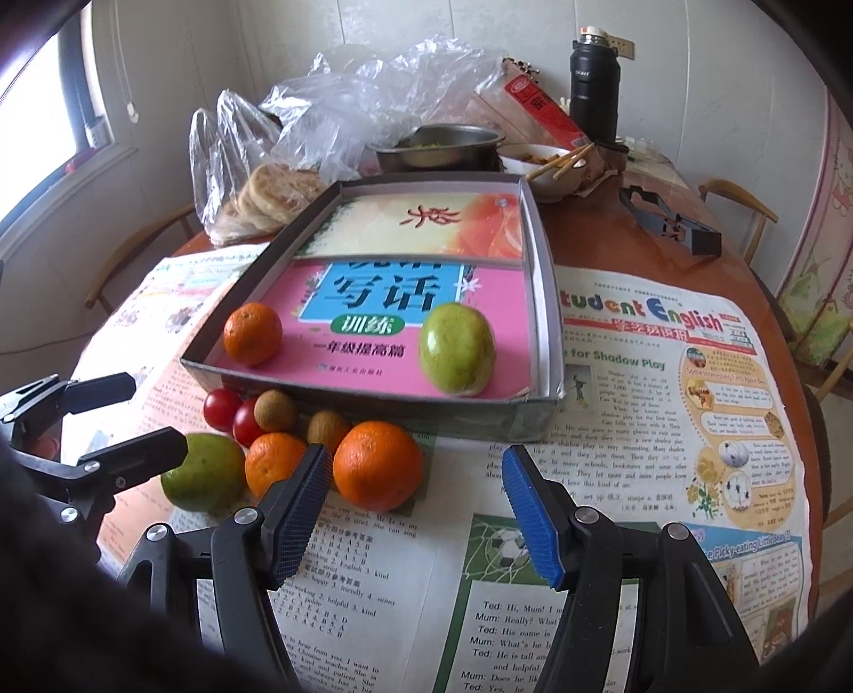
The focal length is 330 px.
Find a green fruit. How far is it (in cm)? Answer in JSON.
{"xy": [457, 352], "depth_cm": 14.8}
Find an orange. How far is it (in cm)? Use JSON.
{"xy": [377, 467], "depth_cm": 12.5}
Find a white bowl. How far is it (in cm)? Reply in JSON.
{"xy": [546, 188], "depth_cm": 31.0}
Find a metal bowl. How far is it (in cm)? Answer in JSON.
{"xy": [436, 147], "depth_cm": 31.4}
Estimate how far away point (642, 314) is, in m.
0.21
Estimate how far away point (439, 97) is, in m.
0.35
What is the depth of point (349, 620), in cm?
11.0
